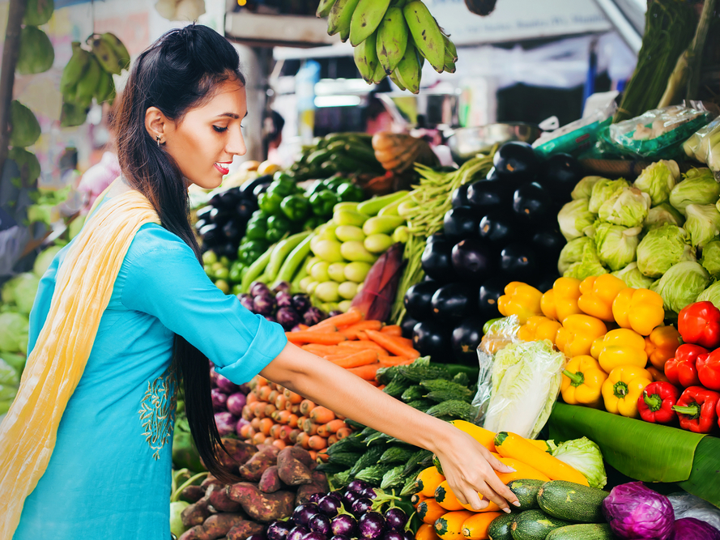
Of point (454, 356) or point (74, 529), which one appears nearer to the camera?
point (74, 529)

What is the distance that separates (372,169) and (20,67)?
2897 millimetres

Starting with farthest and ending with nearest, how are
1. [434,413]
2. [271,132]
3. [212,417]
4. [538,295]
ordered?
[271,132] → [538,295] → [434,413] → [212,417]

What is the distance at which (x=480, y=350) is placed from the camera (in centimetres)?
248

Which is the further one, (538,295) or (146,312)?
(538,295)

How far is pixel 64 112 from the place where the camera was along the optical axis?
3.10 meters

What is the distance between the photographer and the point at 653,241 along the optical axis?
242 centimetres

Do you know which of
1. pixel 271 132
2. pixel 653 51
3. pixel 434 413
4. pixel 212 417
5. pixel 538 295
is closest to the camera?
pixel 212 417

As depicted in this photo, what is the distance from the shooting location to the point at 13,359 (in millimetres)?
2996

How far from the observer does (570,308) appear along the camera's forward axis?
2.39m

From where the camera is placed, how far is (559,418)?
7.23 feet

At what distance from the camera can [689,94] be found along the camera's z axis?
308cm

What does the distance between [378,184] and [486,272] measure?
2001 millimetres

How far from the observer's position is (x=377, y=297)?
3796 mm

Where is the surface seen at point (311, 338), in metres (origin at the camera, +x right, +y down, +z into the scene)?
(-0.30, 0.42, 3.39)

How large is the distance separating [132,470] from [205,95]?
1071mm

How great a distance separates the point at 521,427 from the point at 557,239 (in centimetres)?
117

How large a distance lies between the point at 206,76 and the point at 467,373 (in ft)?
6.39

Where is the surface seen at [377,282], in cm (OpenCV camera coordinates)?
(12, 8, 381)

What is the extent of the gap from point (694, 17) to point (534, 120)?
255 centimetres

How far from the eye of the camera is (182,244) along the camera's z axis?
4.67ft

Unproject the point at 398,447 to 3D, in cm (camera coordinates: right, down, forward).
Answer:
(15, 72, 226)
